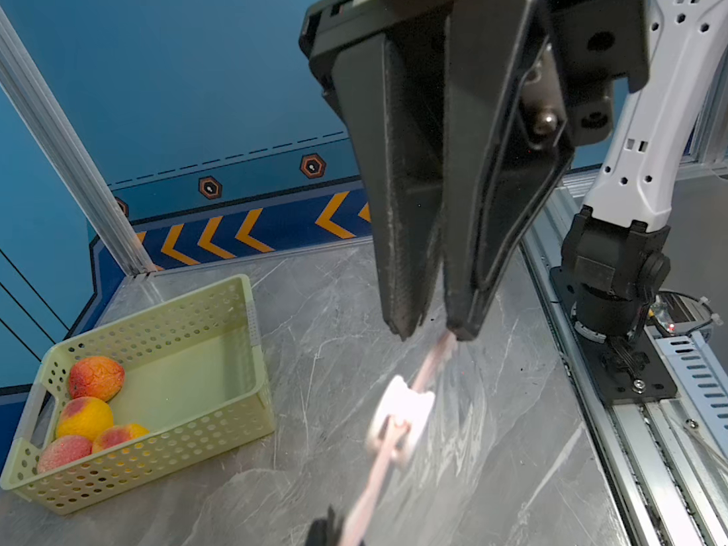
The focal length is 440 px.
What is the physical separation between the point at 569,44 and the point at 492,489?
1.277ft

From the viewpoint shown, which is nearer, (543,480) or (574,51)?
(574,51)

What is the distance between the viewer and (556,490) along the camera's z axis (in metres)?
0.42

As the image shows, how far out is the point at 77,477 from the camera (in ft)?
1.50

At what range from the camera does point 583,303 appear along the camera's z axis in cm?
50.0

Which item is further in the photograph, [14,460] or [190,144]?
[190,144]

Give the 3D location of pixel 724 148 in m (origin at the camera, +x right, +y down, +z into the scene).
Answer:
(0.540, -0.173, 0.710)

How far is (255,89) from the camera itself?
27.58 inches

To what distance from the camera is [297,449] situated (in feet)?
1.63

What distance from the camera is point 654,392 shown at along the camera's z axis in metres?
0.46

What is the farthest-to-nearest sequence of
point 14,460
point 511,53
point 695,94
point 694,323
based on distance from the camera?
point 694,323 → point 14,460 → point 695,94 → point 511,53

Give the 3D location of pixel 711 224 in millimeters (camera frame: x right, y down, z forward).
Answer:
(466, -60, 633)

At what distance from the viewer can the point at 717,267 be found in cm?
57.4

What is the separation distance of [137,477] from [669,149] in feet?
2.01

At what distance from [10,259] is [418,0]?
2.458ft

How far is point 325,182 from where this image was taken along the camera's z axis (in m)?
0.79

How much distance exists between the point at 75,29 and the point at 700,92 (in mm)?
783
